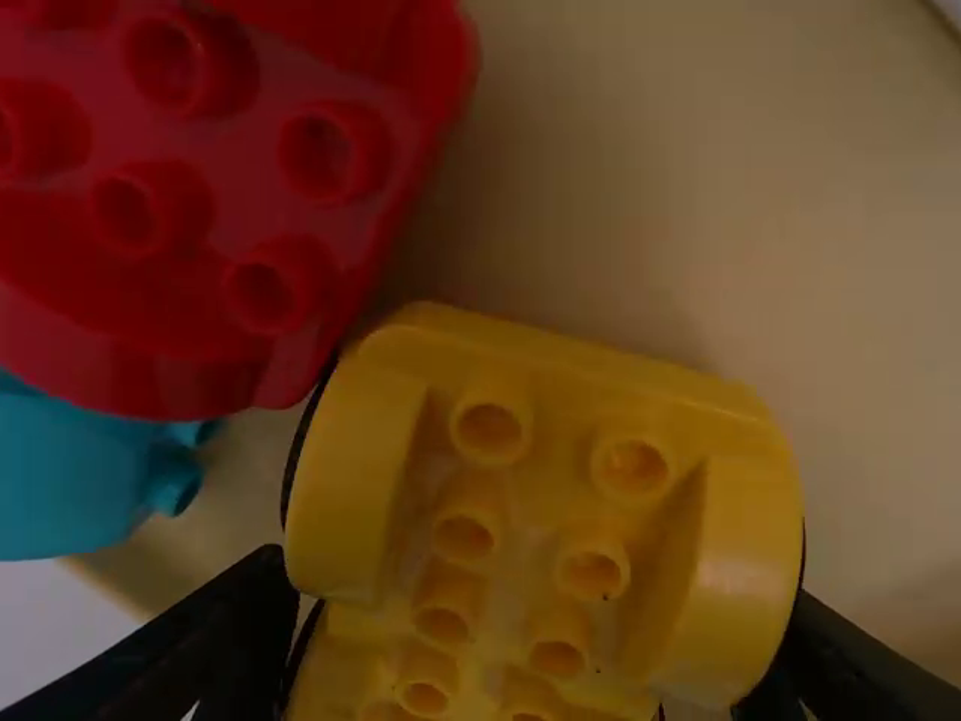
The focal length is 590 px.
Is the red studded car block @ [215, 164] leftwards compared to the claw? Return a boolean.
True

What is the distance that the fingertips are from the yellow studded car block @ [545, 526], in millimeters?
Distance is 30 millimeters.

